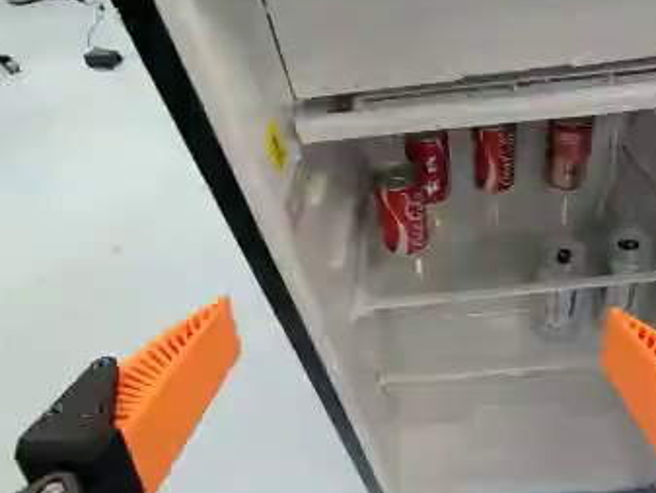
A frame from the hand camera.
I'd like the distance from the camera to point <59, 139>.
Roughly 197.7 cm from the viewpoint.
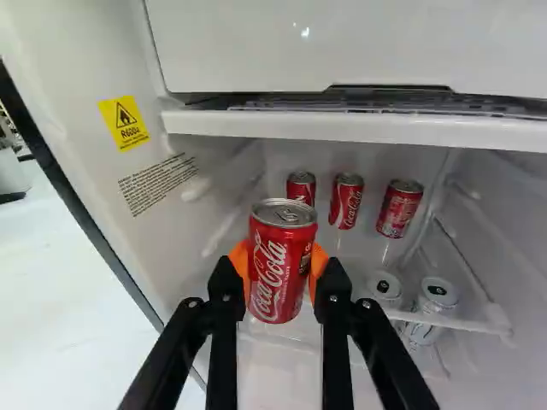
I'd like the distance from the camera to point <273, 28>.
Roughly 12.4 cm from the viewpoint.
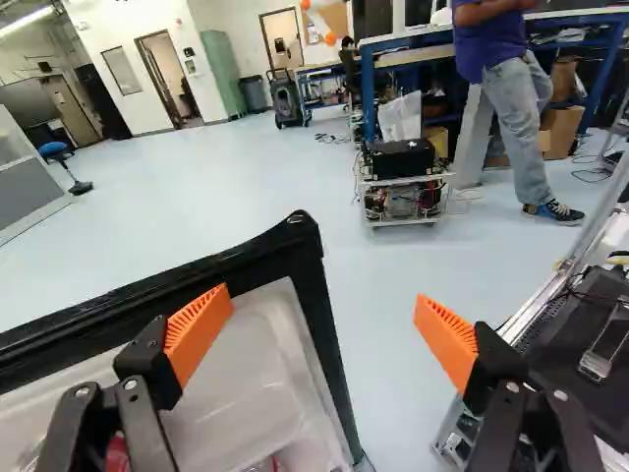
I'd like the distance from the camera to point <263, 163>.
Roughly 307.8 cm from the viewpoint.
